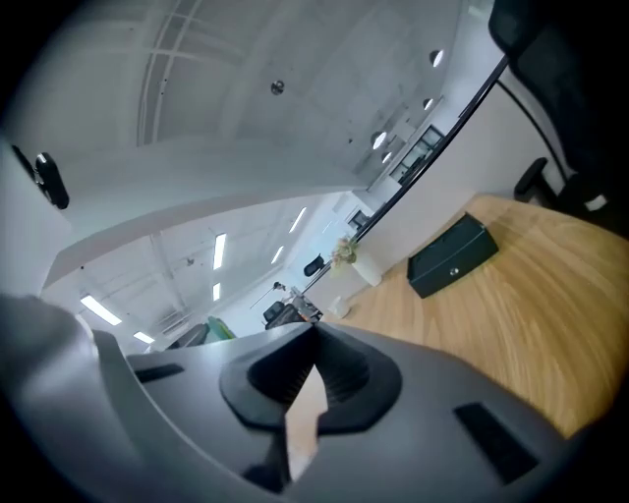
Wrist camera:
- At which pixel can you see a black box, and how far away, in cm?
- [452, 258], 28.0 centimetres
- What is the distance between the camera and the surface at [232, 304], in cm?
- Roughly 457.0 centimetres.
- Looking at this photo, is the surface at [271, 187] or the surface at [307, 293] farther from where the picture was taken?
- the surface at [271, 187]
